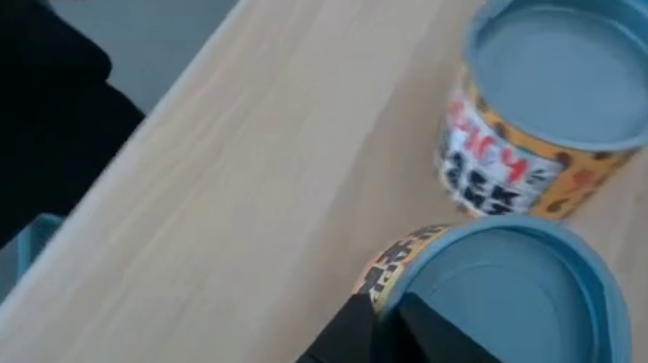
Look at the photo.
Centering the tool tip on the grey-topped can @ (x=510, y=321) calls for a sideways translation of 3 cm to the right.
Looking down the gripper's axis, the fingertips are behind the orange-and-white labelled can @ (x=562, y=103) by 4 cm.
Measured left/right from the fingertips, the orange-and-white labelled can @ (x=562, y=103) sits 5 cm to the right.
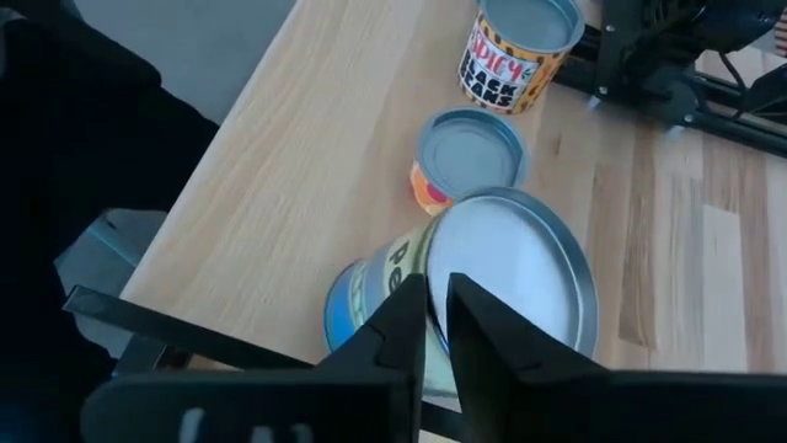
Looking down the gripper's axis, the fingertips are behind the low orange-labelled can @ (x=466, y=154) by 13 cm.
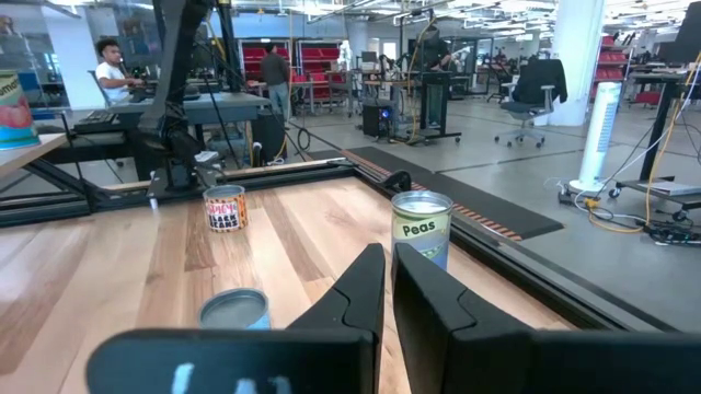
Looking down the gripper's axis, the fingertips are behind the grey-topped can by 20 cm.
